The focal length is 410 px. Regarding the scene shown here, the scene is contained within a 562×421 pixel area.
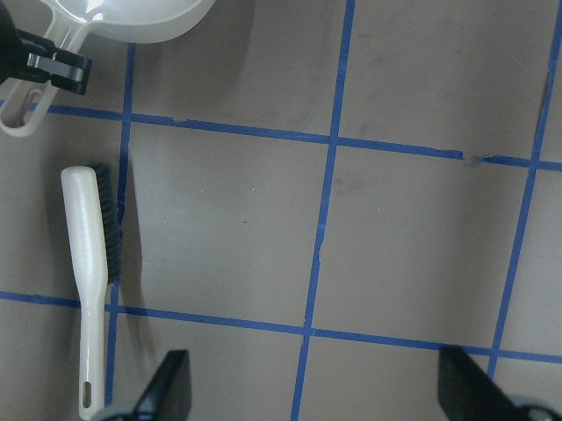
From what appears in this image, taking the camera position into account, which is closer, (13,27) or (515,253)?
(13,27)

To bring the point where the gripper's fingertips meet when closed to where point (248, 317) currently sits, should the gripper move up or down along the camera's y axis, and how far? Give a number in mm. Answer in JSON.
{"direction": "down", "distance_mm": 77}

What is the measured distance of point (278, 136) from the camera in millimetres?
483

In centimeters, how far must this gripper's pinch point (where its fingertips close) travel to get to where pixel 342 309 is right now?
36.2

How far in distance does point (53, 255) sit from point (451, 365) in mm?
506

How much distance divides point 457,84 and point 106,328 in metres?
0.521

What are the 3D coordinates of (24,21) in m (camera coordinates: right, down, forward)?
(-0.298, -0.220, 0.468)

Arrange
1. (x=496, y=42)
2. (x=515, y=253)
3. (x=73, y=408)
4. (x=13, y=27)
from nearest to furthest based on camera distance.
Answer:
(x=13, y=27) < (x=496, y=42) < (x=515, y=253) < (x=73, y=408)

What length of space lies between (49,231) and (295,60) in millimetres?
365

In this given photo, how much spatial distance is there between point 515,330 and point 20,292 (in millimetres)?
627

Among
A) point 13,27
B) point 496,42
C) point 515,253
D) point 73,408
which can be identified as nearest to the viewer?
point 13,27

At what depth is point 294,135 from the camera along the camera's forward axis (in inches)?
18.98

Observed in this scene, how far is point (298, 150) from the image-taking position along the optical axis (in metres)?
0.484

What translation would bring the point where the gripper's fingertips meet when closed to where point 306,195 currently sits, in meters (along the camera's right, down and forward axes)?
(0.017, -0.078, 0.331)

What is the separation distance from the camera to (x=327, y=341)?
1.697 feet

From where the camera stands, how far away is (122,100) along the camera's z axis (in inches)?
18.87

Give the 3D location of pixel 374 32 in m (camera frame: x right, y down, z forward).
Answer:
(0.105, -0.205, 0.464)

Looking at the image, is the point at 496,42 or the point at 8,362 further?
the point at 8,362

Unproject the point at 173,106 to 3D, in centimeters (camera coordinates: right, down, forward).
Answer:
(-12.8, -12.4, 48.0)

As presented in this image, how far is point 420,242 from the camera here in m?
0.498

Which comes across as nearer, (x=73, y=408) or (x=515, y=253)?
(x=515, y=253)

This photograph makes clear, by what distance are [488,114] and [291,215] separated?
25.8 cm

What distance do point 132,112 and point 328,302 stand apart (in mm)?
331

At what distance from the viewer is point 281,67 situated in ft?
1.546

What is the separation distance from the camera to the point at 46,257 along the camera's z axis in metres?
0.508

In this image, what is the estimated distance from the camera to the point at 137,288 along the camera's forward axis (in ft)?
1.678

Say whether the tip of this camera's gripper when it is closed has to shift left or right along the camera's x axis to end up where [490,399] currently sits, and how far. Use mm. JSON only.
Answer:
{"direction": "right", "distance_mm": 45}
